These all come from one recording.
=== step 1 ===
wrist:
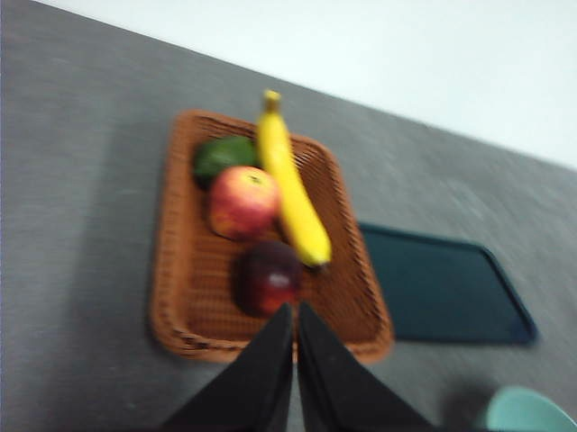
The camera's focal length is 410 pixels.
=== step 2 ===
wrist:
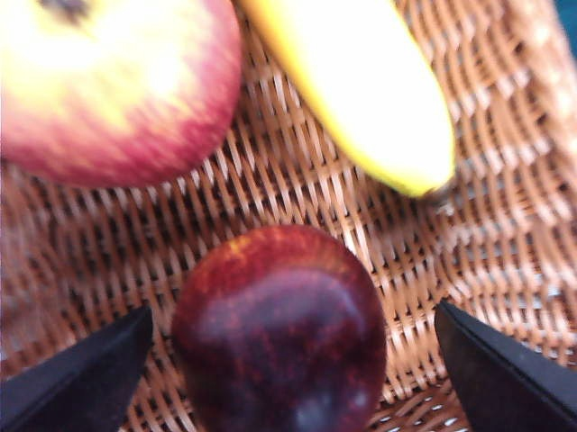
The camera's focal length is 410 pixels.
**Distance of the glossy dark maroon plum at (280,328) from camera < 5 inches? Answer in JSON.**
{"estimate": true}

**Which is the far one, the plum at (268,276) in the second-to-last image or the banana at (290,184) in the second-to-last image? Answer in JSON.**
{"estimate": "banana"}

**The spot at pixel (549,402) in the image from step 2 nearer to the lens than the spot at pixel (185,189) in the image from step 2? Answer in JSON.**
{"estimate": true}

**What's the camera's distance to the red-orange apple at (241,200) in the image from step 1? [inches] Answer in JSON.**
{"estimate_in": 14.6}

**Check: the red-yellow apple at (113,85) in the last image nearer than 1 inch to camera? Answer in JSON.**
{"estimate": false}

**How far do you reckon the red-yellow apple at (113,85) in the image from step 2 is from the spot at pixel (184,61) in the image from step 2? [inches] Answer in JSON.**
{"estimate_in": 0.6}

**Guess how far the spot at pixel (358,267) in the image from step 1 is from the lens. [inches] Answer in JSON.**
{"estimate_in": 15.4}

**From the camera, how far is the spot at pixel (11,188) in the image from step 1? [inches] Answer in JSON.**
{"estimate_in": 14.4}

